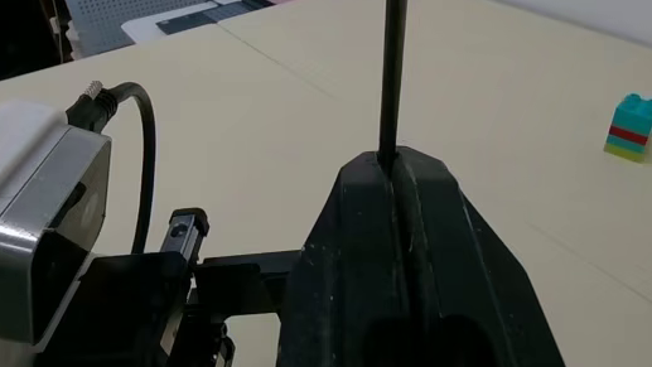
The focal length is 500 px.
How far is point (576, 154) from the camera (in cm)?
44.2
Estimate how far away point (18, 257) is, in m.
0.10
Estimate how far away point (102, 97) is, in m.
0.15
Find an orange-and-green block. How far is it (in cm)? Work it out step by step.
Position in the image: (637, 115)
Edges: (622, 157), (642, 99)
Apparent size = √((642 - 622)² + (157 - 99)²) = 61 px
Physical size ≈ 5.3 cm
Distance from the camera = focal length × physical size / apparent size = 500 × 5.3 / 61 = 43.4 cm
